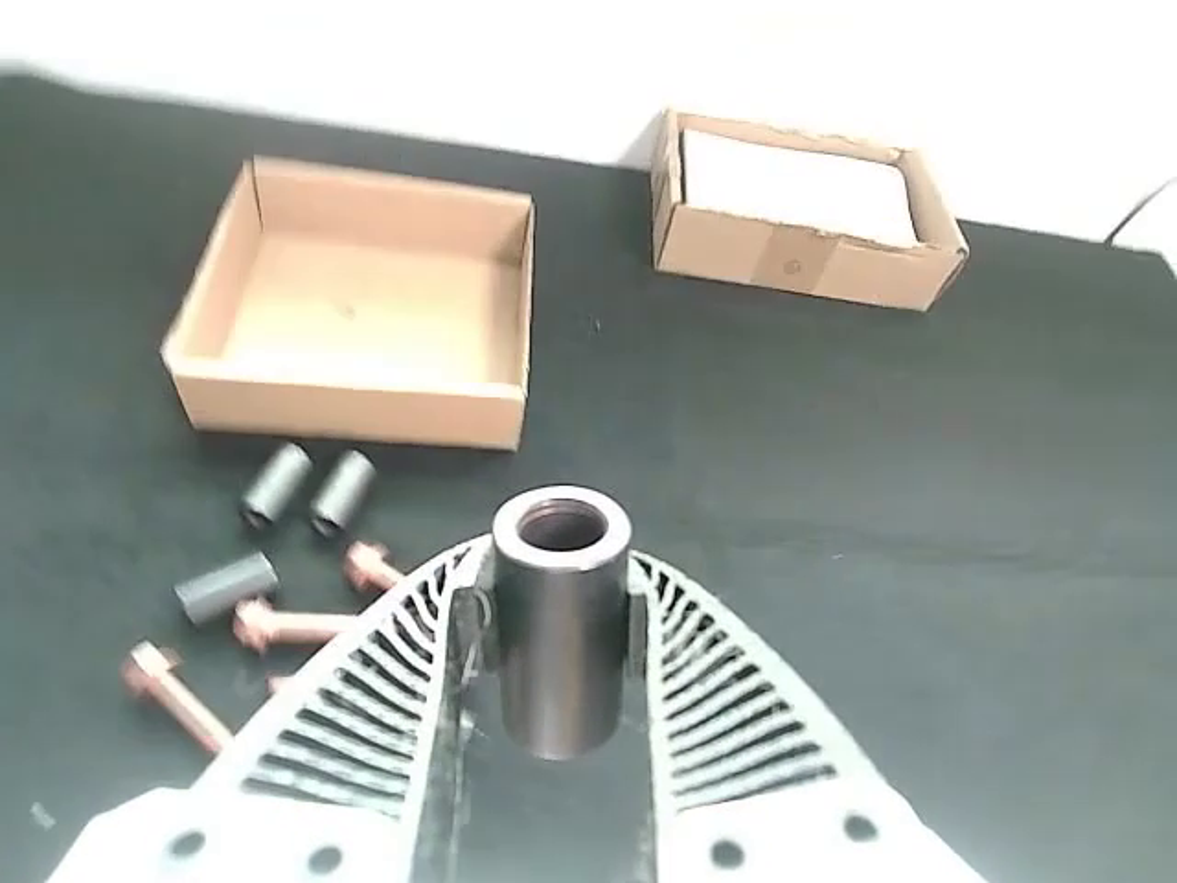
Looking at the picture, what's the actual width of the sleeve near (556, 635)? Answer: 0.020 m.
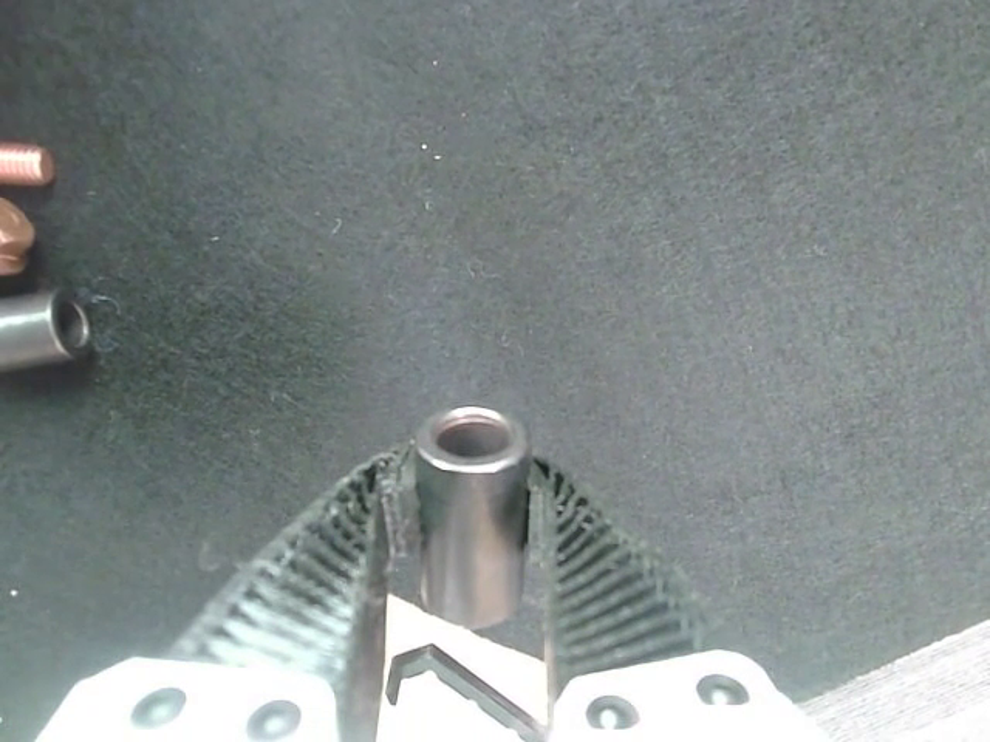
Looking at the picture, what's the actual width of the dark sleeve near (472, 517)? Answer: 0.018 m.
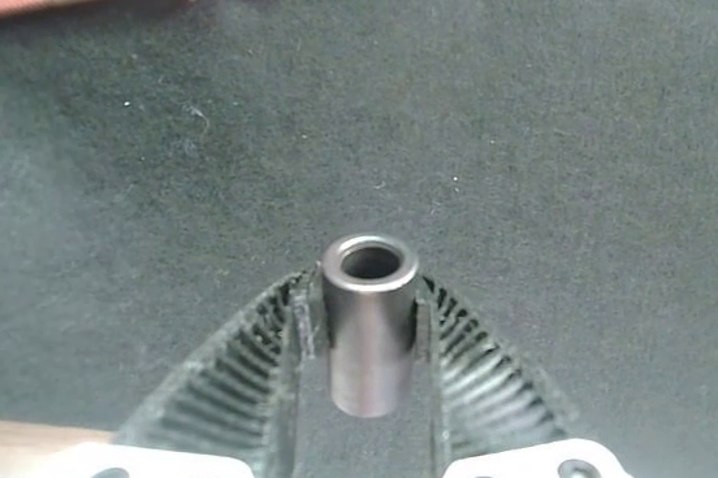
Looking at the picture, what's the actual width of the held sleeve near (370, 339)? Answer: 0.018 m.
